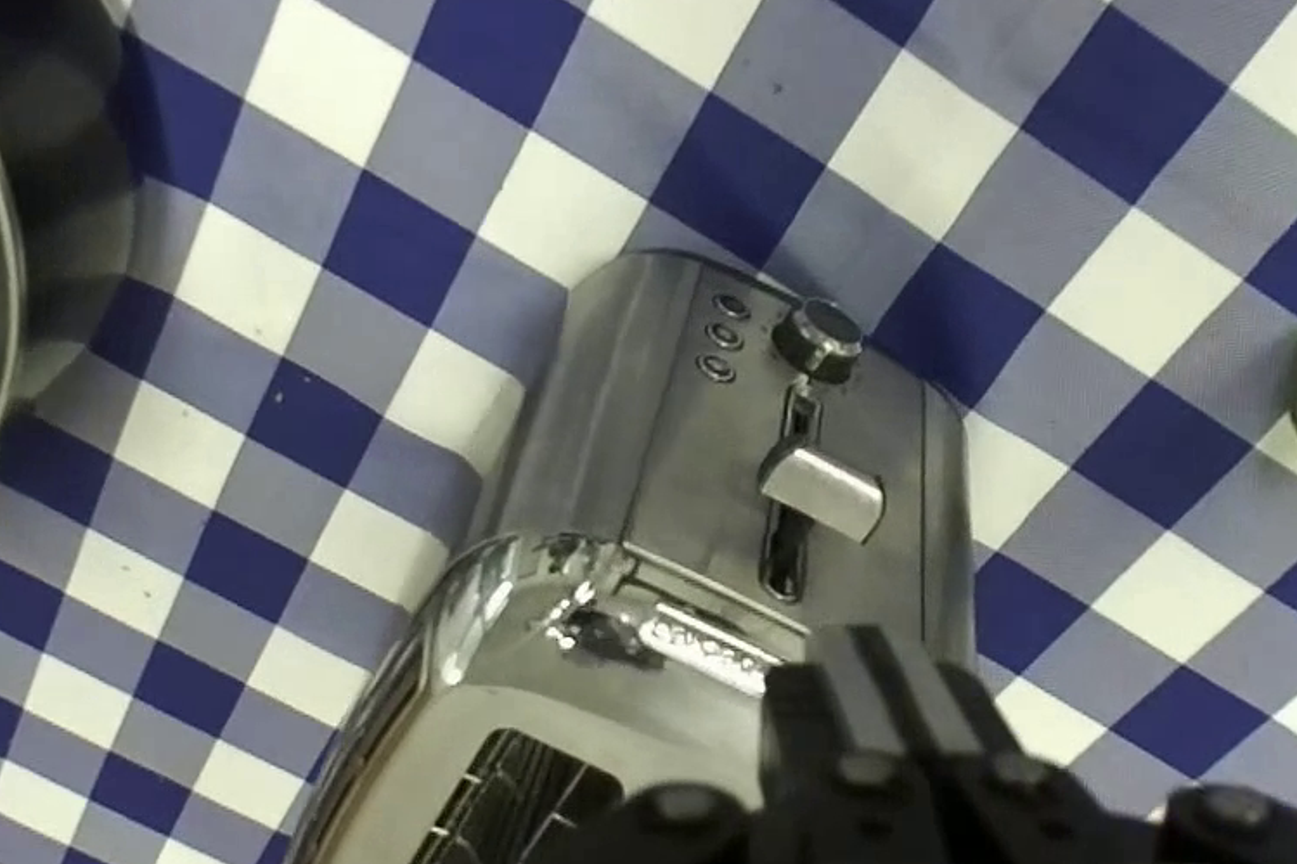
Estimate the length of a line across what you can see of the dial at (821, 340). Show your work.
Actual size ≈ 2.6 cm
Edges: (783, 315), (856, 364)
Size in pixels = √((856 - 783)² + (364 - 315)²) = 88 px
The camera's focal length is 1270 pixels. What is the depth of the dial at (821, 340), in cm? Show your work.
Depth = focal length × actual size / size in pixels = 1270 × 2.6 / 88 = 37.5 cm
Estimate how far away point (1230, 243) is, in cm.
39.3
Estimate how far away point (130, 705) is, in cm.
58.6
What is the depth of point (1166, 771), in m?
0.511
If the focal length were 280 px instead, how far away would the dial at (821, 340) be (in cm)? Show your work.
Depth = focal length × actual size / size in pixels = 280 × 2.6 / 88 = 8.3 cm
